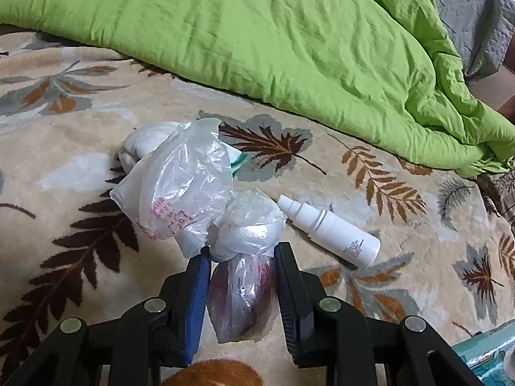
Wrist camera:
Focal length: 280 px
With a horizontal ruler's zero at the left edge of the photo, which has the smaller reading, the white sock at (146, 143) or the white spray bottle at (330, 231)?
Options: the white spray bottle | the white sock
the white sock
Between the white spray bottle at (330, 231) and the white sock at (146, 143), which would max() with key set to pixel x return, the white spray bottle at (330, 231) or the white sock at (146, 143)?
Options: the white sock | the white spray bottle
the white spray bottle
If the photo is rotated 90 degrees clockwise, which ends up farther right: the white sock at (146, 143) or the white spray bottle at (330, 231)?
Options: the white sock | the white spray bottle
the white sock
